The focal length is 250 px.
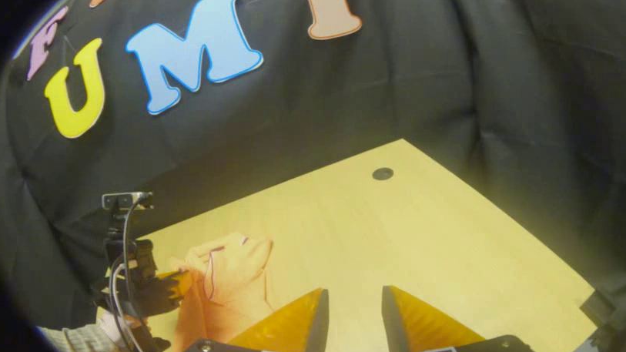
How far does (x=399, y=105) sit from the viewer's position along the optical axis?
0.71 meters

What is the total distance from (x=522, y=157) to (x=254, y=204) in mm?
775

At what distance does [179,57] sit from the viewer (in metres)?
0.56

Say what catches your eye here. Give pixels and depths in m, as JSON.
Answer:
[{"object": "wooden table", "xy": [442, 239], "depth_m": 0.351}]

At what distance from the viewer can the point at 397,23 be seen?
565 millimetres

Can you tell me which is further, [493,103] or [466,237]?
[493,103]

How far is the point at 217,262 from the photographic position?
44.7 centimetres

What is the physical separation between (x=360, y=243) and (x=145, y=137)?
69.8 cm

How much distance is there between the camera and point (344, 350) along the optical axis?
24.0cm

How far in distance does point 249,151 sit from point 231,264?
395 millimetres

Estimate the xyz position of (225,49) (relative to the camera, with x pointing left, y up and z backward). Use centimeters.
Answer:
(26.2, 40.3, -58.5)

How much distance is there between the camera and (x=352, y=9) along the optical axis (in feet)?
1.87

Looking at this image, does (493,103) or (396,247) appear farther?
(493,103)

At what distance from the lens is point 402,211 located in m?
0.45

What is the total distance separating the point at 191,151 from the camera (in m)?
0.68

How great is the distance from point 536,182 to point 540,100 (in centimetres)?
25.8

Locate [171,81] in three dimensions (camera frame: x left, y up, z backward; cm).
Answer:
(42.5, 31.0, -58.3)
